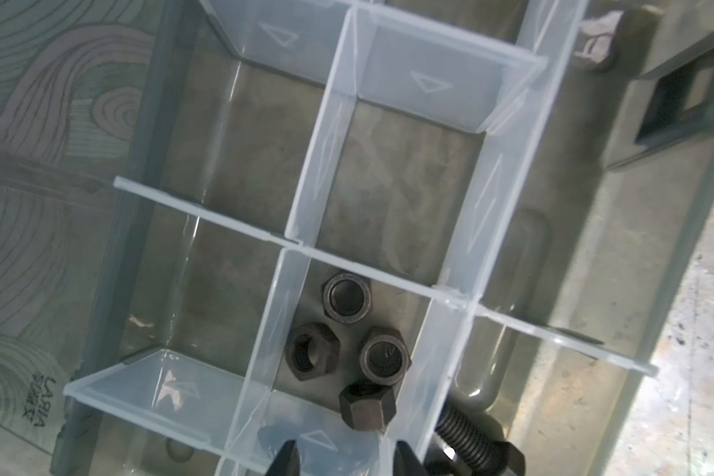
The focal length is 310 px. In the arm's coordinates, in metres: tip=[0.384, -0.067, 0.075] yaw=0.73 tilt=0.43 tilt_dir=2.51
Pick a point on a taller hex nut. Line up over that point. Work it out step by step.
Taller hex nut: pixel (313, 343)
Going straight down, the gripper lands at: (357, 387)
Gap right in the picture ≈ -0.022 m
Gap up in the picture ≈ 0.016 m
Picture right, in the arm's axes = (cos(yaw), sin(yaw)) = (cos(0.73), sin(0.73)) = (0.745, 0.667)
Picture up, in the arm's axes = (-sin(yaw), cos(yaw)) = (-0.667, 0.745)
Move = gap right · picture right + gap up · picture up = -0.022 · (0.745, 0.667) + 0.016 · (-0.667, 0.745) = (-0.027, -0.003) m
Goal = tip + move = (0.384, -0.067) + (-0.027, -0.003) = (0.357, -0.070) m
Length of the move = √((-0.027)² + (-0.003)²) = 0.027 m
Lined up before the move (within 0.02 m)? 0.027 ≥ 0.02, so no
